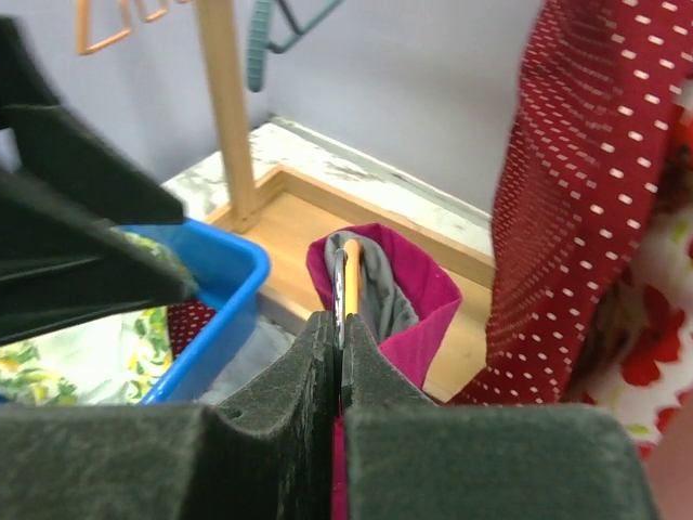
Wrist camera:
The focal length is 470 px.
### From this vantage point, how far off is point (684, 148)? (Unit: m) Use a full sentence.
From where the picture was taken, point (684, 148) is about 0.22 metres away.

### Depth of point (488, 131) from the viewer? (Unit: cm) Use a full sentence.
Relative to the camera, point (488, 131) sits at a depth of 71 centimetres.

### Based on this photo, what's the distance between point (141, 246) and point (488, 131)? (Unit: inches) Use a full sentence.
The actual distance between point (141, 246) and point (488, 131) is close to 25 inches.

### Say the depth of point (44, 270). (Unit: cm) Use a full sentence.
Point (44, 270) appears at a camera distance of 17 centimetres.

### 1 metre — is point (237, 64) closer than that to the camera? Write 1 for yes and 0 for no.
1

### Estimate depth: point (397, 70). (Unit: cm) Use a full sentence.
Relative to the camera, point (397, 70) sits at a depth of 76 centimetres.

